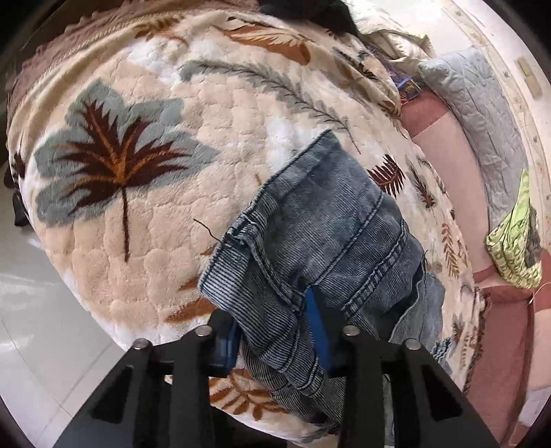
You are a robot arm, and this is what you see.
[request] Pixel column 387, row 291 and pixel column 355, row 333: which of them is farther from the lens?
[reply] pixel column 387, row 291
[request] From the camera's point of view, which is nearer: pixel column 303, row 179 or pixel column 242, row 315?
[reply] pixel column 242, row 315
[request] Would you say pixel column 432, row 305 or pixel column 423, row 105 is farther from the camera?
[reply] pixel column 423, row 105
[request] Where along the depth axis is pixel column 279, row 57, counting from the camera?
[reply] about 21.2 centimetres
